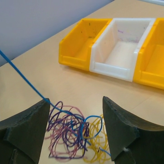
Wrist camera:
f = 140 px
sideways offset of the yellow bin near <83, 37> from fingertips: right 1.8cm
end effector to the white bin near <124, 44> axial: 29.3cm
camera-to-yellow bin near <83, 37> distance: 49.3cm
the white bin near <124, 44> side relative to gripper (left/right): right
